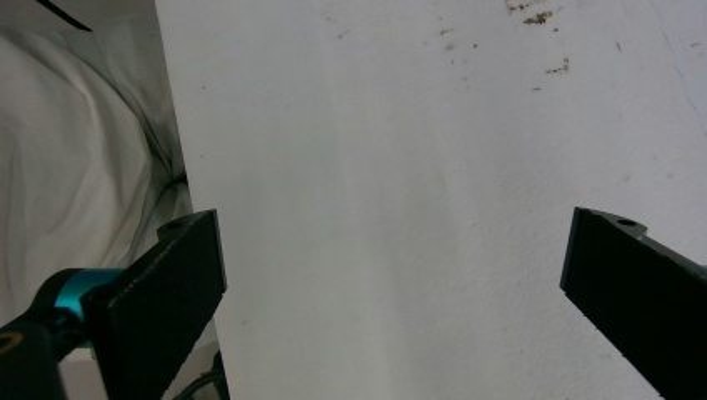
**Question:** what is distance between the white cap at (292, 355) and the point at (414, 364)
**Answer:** I can't find the white cap in this picture.

**Question:** What is the true 3D distance from the point at (602, 102) to the white cloth at (74, 159)?
**Answer:** roughly 16.4 in

